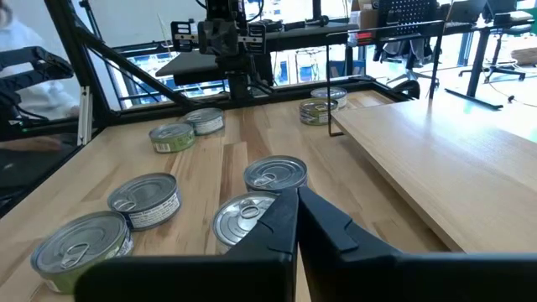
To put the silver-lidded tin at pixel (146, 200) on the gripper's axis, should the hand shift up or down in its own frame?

down

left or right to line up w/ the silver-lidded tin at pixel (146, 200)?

left

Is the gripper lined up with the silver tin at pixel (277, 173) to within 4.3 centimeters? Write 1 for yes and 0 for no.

0

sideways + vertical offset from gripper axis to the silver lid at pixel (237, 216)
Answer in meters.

left: 0.050 meters; down: 0.113 meters

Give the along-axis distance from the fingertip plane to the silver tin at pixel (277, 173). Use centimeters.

around 23.4 centimeters

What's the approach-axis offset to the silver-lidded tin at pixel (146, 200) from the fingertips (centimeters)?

around 20.1 centimeters

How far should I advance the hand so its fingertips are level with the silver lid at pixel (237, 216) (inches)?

around 6.1 inches

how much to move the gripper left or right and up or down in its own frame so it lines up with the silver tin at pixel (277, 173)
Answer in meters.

left: 0.007 meters; down: 0.099 meters

